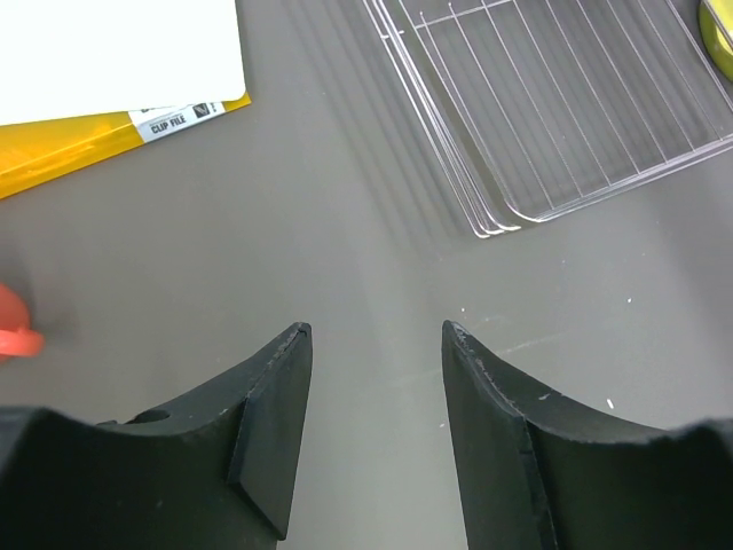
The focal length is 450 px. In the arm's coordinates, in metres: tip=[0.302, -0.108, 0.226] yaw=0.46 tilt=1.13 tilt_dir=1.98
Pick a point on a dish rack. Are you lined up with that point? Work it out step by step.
Dish rack: at (553, 105)
Spot straight below the gripper: (351, 366)
Offset right in the picture ≈ 0.185 m
Offset up in the picture ≈ 0.238 m
Picture right, in the arm's axes = (cos(yaw), sin(yaw)) = (cos(0.46), sin(0.46)) = (0.896, 0.444)
Picture up, in the arm's axes = (-sin(yaw), cos(yaw)) = (-0.444, 0.896)
Move = offset right × picture right + offset up × picture up = 0.185 × (0.896, 0.444) + 0.238 × (-0.444, 0.896) = (0.060, 0.295) m
Target = tip + move = (0.302, -0.108) + (0.060, 0.295) = (0.362, 0.187) m
Length of the move = √(0.060² + 0.295²) = 0.301 m
Lined up (within 0.02 m)? 0.301 ≥ 0.02, so no
